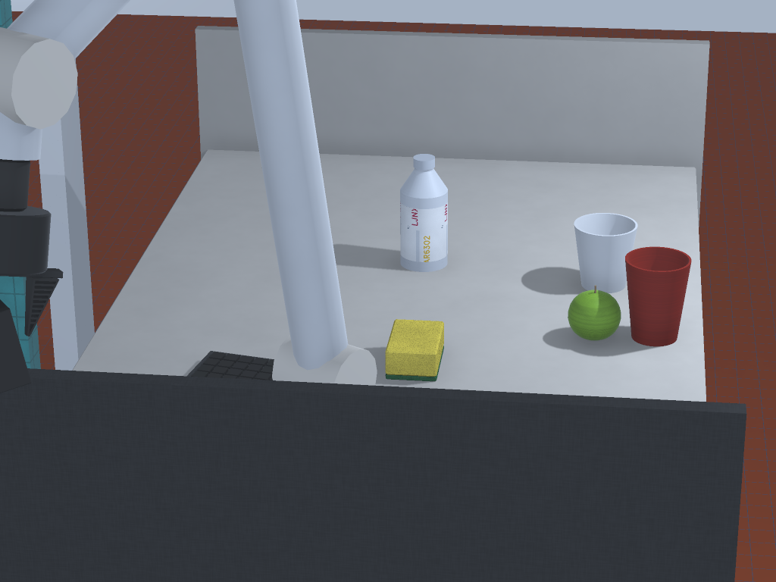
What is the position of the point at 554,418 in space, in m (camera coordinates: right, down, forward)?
(0.152, 0.117, 1.860)

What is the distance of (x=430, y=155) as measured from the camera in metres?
2.793

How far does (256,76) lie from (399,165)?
122.9cm

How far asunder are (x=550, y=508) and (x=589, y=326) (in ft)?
2.308

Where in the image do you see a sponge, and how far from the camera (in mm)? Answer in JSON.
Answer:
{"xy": [414, 350], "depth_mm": 2492}

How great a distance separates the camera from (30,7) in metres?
1.764

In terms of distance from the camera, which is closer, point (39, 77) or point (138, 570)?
point (39, 77)

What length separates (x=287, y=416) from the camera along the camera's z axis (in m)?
1.893

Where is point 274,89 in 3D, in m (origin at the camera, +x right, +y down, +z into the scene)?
(-0.111, -0.198, 1.997)

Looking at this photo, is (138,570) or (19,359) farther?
(138,570)

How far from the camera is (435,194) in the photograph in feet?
9.119

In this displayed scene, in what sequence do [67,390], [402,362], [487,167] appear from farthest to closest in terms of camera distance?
1. [487,167]
2. [402,362]
3. [67,390]

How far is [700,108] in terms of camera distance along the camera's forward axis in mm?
3163

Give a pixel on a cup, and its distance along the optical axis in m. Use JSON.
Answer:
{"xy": [604, 249], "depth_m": 2.711}

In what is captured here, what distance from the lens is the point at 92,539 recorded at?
6.475 ft

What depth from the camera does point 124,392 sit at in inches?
74.98

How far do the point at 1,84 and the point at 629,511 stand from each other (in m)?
0.691

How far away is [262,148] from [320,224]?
10.4cm

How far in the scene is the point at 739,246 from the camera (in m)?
5.246
